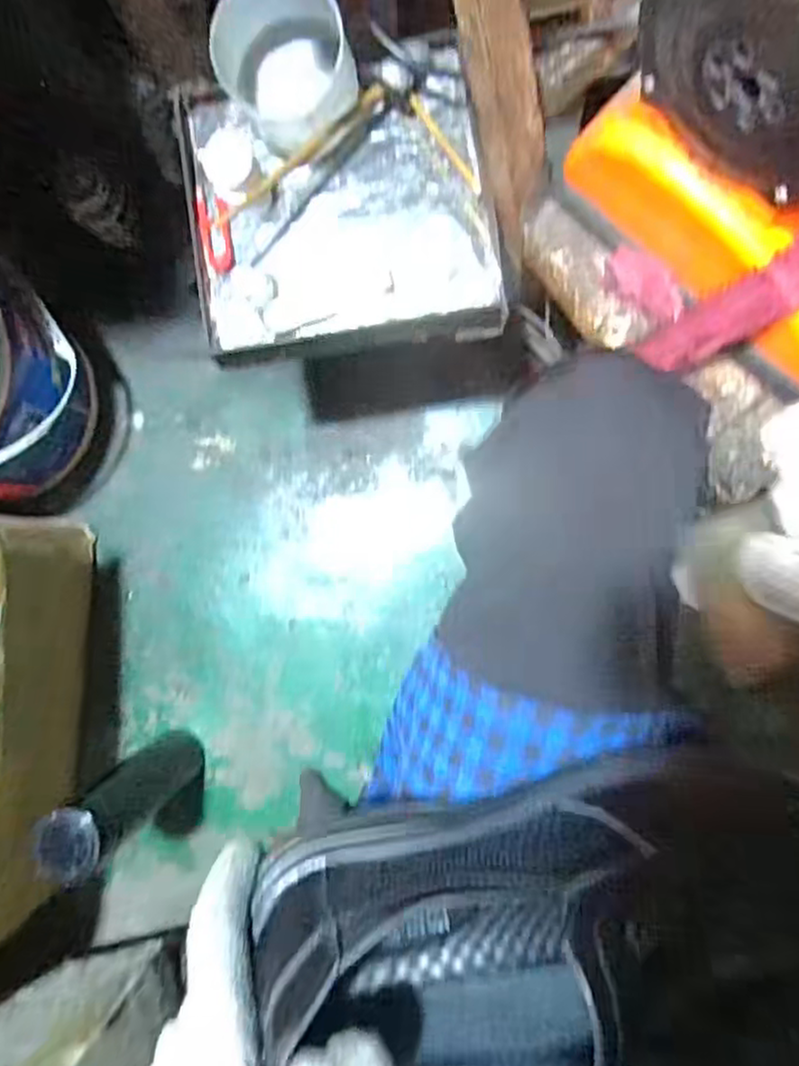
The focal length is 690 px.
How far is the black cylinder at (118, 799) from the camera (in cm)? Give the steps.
Edges: (35, 863), (204, 754)
True size ≈ 19.3 cm
Size in pixels = √((204 − 35)² + (863 − 754)²) = 201 px
Depth = focal length × true size ÷ size in pixels = 690 × 19.3 ÷ 201 = 66.3 cm
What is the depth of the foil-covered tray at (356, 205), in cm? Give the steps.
Edges: (190, 228), (484, 192)
True size ≈ 22.3 cm
Size in pixels = √((484 − 190)² + (228 − 192)²) = 296 px
Depth = focal length × true size ÷ size in pixels = 690 × 22.3 ÷ 296 = 52.0 cm
